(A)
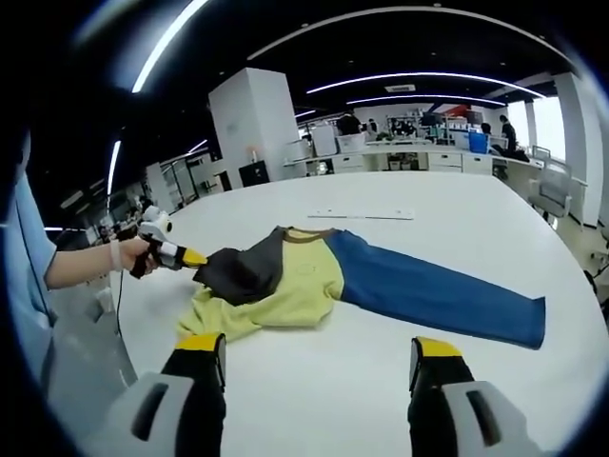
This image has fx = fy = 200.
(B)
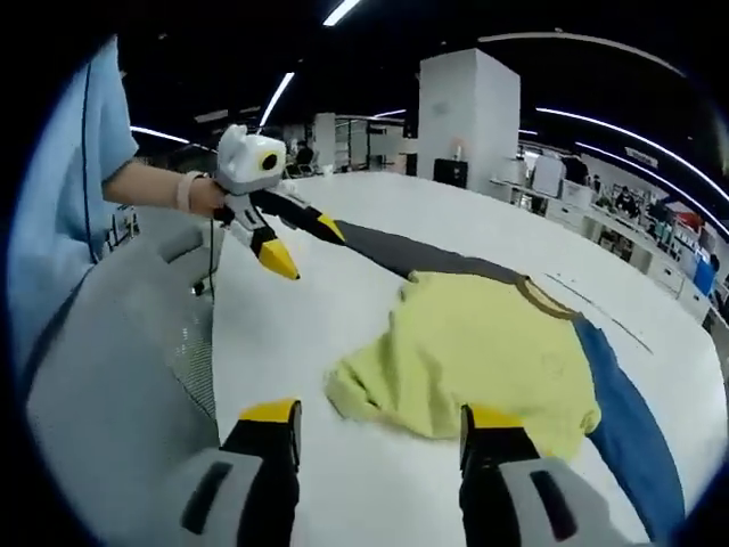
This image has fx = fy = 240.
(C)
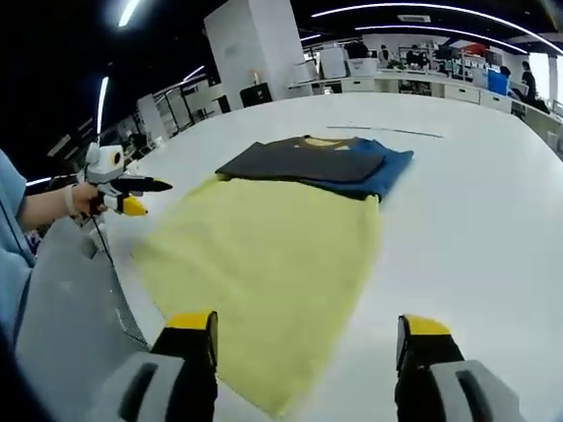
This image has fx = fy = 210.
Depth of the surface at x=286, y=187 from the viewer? 12.2 in
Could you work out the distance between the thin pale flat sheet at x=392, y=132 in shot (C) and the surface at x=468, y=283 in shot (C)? 15.0 in
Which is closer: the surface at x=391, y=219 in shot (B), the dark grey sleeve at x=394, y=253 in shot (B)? the dark grey sleeve at x=394, y=253 in shot (B)
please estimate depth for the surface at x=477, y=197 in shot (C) 7.0 in
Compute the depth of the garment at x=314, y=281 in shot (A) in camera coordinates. 11.9 in
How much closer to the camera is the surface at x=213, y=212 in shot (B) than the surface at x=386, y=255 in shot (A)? 3.4 in
